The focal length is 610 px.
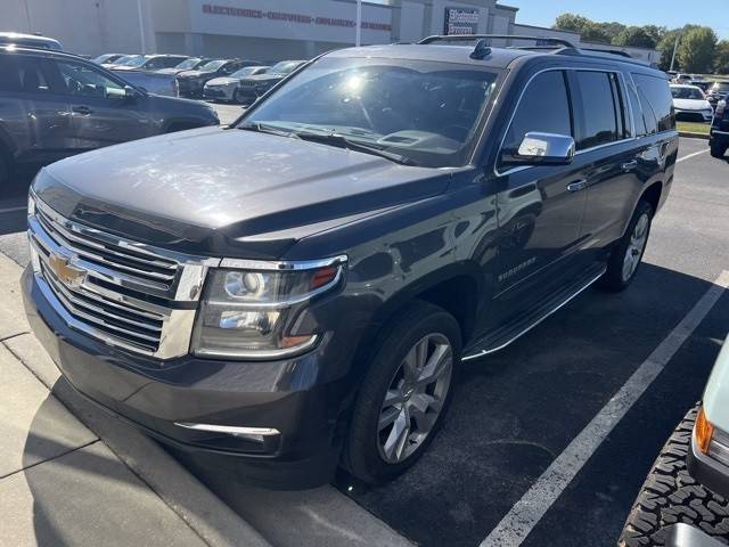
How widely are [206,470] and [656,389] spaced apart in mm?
2823

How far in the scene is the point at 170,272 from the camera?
217 centimetres

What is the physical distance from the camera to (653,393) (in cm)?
384

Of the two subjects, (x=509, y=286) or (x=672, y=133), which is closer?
(x=509, y=286)

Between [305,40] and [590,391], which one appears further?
[305,40]

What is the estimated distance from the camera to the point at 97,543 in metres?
2.38

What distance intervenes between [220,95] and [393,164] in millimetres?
23079

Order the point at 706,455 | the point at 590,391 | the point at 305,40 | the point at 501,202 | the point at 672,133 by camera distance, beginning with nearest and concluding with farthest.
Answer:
the point at 706,455
the point at 501,202
the point at 590,391
the point at 672,133
the point at 305,40

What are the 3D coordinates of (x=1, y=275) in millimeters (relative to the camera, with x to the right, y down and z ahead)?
(-2973, 14, 4969)

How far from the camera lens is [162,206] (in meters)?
2.32

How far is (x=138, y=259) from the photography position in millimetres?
2238

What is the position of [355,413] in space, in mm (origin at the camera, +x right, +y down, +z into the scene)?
(-35, 566, 2459)

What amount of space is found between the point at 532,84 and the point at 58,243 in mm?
2604

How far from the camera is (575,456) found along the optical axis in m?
3.16

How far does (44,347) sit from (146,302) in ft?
2.86

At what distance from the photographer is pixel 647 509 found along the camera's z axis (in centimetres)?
207

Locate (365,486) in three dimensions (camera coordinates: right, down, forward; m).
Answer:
(0.00, 0.99, 2.82)

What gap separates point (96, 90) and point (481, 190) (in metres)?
6.79

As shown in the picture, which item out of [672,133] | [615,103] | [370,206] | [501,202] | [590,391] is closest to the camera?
[370,206]

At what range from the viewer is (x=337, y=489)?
9.20ft

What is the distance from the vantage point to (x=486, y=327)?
341 cm

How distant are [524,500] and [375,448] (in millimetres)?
786

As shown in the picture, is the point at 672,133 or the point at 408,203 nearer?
the point at 408,203
